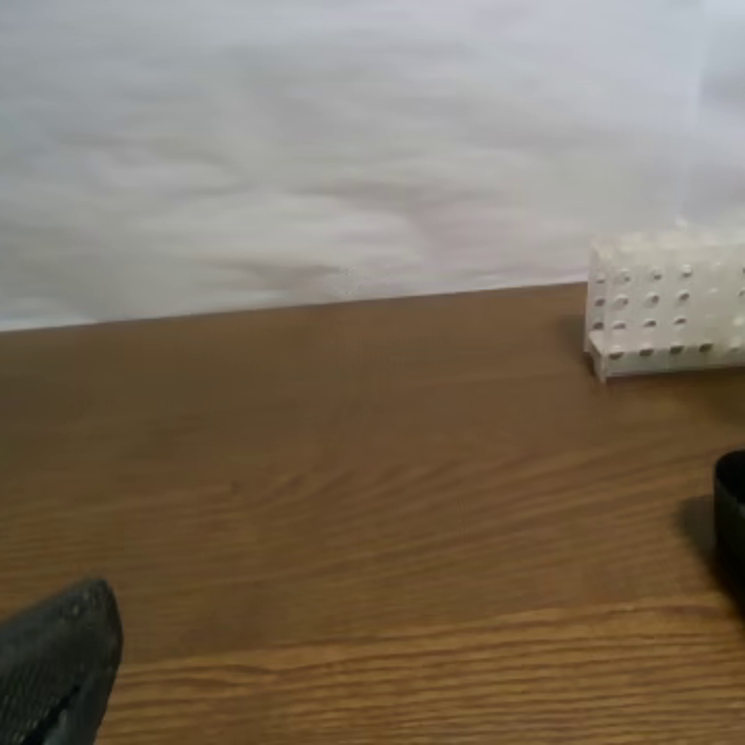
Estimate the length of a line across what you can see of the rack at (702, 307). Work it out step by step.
True size ≈ 10.1 cm
Edges: (705, 229), (715, 367)
Size in the image = √((715 − 705)² + (367 − 229)²) = 138 px
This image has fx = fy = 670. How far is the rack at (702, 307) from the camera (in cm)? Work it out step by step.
Distance = focal length × true size / size in the image = 670 × 10.1 / 138 = 49.0 cm
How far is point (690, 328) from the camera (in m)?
0.48
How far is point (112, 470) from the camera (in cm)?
42.8
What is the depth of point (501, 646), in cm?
29.8
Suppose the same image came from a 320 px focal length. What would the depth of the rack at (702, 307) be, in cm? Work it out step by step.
Distance = focal length × true size / size in the image = 320 × 10.1 / 138 = 23.4 cm
